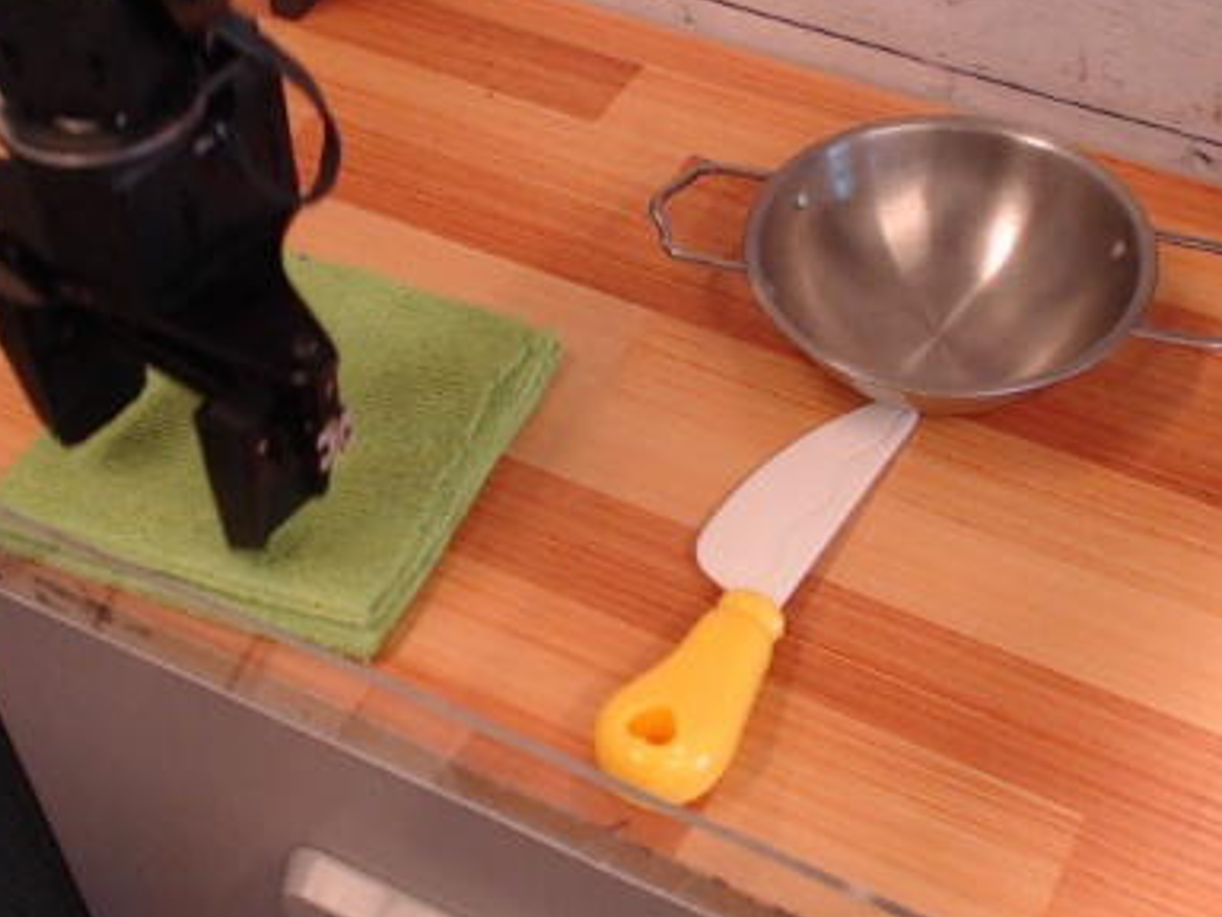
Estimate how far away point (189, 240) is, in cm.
39.2
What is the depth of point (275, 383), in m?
0.394
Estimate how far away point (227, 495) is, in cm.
41.5
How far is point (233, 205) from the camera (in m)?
0.400
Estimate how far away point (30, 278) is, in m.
0.423
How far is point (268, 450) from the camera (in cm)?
40.1
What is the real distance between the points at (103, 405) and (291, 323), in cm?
9.0
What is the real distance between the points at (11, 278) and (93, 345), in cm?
3.1
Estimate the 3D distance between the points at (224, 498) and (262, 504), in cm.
1.1
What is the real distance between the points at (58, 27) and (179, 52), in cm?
3.1
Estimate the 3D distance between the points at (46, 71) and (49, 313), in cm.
8.7
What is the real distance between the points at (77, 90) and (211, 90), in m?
0.029
